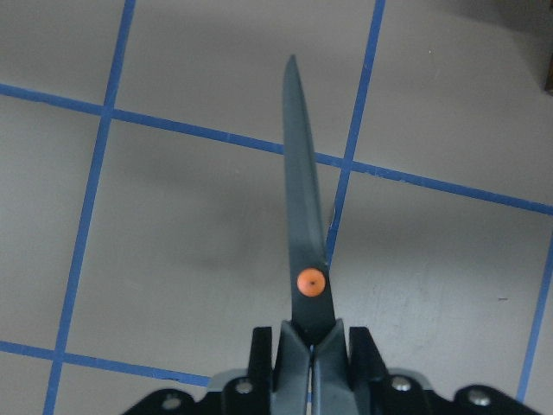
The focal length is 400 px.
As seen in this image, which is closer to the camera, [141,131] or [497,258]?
[141,131]

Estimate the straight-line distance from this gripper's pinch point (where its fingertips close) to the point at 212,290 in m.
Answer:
0.252

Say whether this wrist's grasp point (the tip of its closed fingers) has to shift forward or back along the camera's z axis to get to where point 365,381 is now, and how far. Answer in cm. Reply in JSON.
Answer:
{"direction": "back", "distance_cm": 3.7}

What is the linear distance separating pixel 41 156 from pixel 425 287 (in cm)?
40.3

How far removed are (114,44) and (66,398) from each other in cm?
34.7

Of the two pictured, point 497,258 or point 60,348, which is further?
point 497,258

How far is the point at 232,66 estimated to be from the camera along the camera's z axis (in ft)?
1.288

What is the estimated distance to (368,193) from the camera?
1.338 feet

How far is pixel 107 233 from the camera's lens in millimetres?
388

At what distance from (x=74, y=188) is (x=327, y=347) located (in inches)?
13.09

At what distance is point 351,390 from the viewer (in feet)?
0.441

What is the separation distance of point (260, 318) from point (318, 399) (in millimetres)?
275

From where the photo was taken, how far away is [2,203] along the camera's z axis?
1.244 ft

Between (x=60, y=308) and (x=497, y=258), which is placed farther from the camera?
(x=497, y=258)

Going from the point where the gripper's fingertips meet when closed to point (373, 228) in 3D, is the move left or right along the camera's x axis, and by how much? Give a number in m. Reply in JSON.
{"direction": "right", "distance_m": 0.084}

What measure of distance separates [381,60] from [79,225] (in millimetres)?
341

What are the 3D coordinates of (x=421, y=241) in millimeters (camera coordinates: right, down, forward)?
(146, 36, 414)

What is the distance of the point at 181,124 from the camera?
1.280ft

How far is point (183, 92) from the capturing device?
39.0 centimetres

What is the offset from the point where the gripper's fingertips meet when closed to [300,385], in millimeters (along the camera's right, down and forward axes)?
(-5, 0, -28)

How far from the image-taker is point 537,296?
42.7 cm

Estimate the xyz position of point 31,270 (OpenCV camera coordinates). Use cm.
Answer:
(-23.9, 6.1, 38.3)

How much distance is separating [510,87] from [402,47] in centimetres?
12.3

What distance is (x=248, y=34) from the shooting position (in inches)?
15.47

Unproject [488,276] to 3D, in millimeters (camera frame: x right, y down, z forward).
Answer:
(220, 73, 422)
